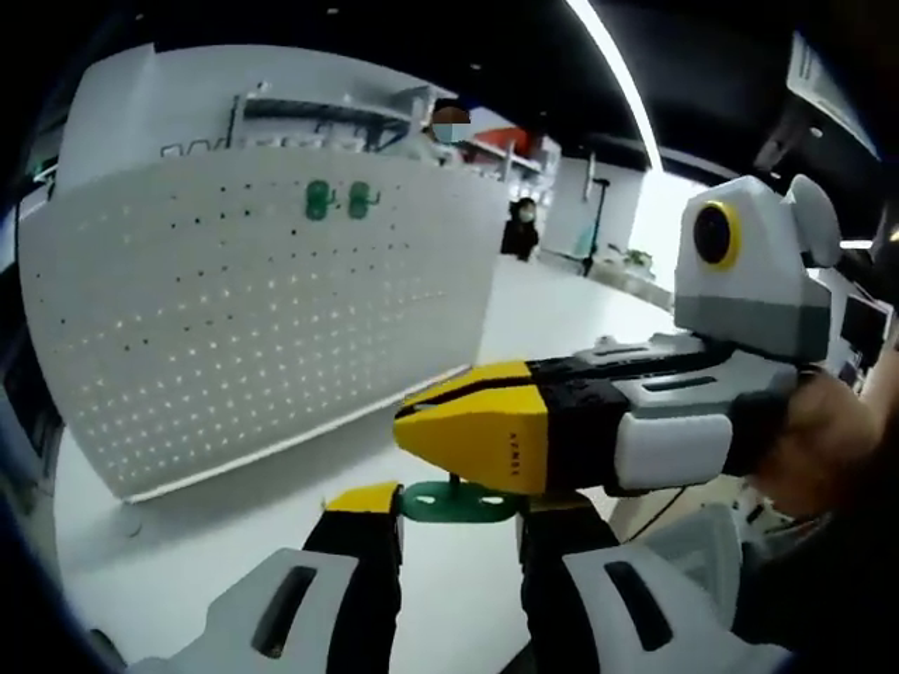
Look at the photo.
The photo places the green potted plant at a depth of 321.0 centimetres.
